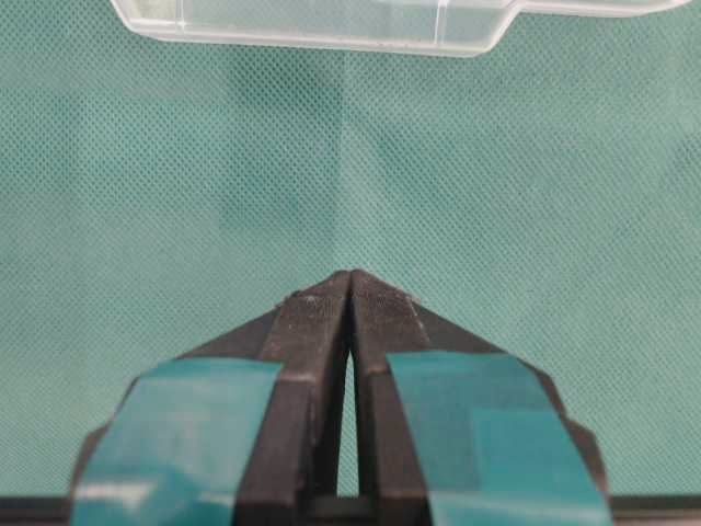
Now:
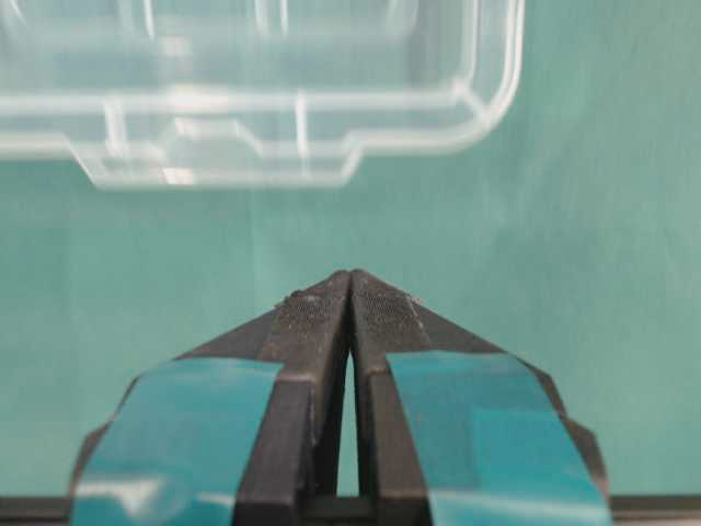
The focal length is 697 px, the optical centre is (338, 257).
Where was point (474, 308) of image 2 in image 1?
[634, 242]
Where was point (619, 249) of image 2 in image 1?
out of view
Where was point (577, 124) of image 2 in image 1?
out of view
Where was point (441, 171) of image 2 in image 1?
[620, 48]
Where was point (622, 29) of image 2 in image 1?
out of view
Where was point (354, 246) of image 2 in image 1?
[484, 147]
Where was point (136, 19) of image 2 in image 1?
out of view
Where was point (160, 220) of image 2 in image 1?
[217, 94]
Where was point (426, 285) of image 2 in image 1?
[574, 207]
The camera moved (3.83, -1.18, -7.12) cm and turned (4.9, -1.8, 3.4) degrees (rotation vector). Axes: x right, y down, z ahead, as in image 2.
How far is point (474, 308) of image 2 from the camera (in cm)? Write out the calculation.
Match in image 1: (634, 242)
Lens distortion: small
Without the rotation = (634, 242) rotated by (-4.9, 1.8, -3.4) degrees = (661, 283)
Parallax in x = 661 - 474 = 187 px
Pixels from centre = 661 - 338 = 323 px
Depth = (focal length * move right - pixels from centre * move ahead) / parallax = (697 * 3.83 - 323 * (-7.12)) / 187 = (2669.51 - (-2299.76)) / 187 = 4969.27 / 187 = 26.6 cm
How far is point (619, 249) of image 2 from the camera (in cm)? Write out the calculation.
Match in image 1: out of view, so can't triangulate
Estimated depth ≈ 25.7 cm
